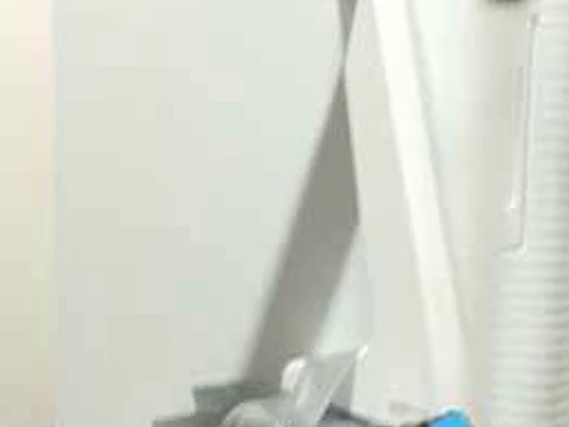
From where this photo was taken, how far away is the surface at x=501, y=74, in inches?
18.7 in
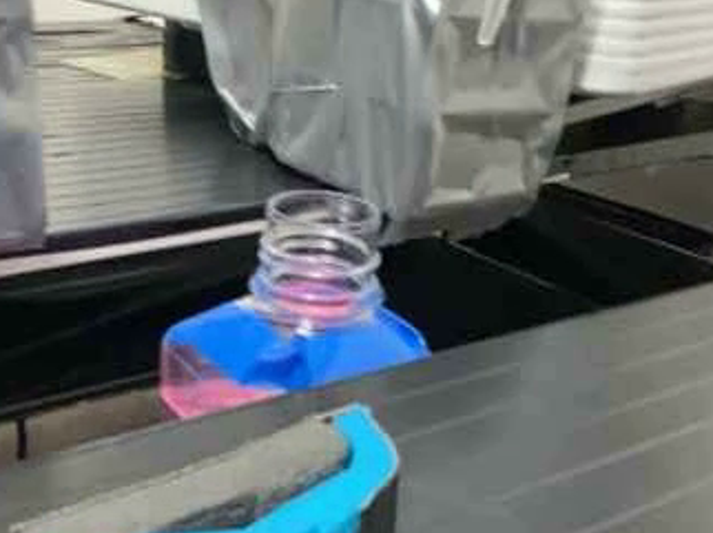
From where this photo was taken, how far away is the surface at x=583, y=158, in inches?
20.6 in
